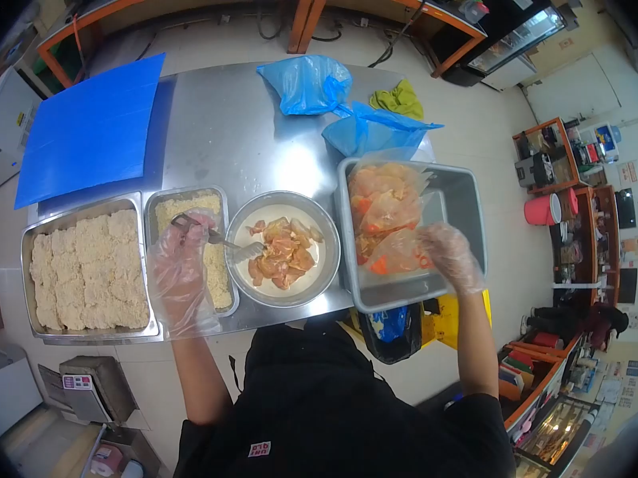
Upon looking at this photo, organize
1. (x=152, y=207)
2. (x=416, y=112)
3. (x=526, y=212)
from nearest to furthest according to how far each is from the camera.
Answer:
1. (x=152, y=207)
2. (x=416, y=112)
3. (x=526, y=212)

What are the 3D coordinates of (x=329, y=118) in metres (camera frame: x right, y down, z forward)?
(0.033, -0.364, 0.680)

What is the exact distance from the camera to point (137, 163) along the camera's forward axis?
1.521ft

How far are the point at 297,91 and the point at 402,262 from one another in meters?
0.510

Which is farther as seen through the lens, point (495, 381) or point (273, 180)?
point (273, 180)

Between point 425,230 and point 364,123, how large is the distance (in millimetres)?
270

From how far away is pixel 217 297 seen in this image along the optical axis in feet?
1.766

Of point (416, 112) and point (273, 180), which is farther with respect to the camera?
point (416, 112)

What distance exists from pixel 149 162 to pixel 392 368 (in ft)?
6.951

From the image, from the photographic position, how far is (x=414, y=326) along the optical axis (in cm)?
109.4

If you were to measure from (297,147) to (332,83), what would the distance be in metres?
0.211

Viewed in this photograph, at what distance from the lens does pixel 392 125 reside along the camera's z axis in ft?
1.615

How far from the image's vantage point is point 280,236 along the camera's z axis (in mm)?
553

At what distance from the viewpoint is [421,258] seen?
0.481 metres

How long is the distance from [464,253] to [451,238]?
0.039 metres

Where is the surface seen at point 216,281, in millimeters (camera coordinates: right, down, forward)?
(-243, 100, 543)

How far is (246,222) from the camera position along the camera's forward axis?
0.543 metres

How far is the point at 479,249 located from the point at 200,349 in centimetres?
75.3

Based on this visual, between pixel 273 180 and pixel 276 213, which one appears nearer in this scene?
pixel 276 213

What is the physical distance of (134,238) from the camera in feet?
1.507

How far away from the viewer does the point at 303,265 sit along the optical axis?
21.57 inches

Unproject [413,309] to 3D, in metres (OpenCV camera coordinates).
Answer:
(0.469, 0.348, 1.114)

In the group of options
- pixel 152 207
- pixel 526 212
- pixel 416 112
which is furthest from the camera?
pixel 526 212
